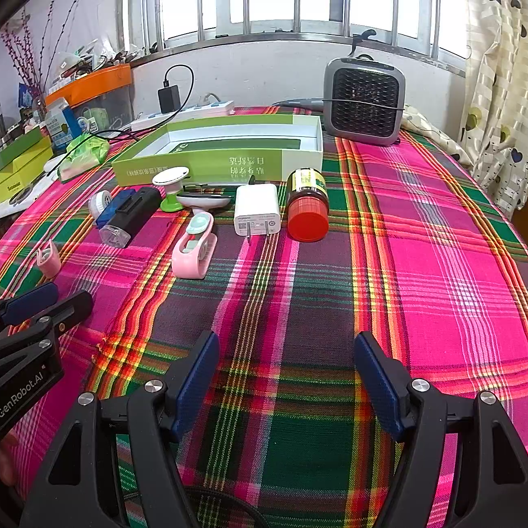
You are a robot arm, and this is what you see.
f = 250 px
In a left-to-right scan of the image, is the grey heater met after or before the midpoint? After
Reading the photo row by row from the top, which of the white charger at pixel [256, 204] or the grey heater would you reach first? The grey heater
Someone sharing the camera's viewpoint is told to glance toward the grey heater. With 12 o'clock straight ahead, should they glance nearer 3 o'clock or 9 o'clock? 3 o'clock
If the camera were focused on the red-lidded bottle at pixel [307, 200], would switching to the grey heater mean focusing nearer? No
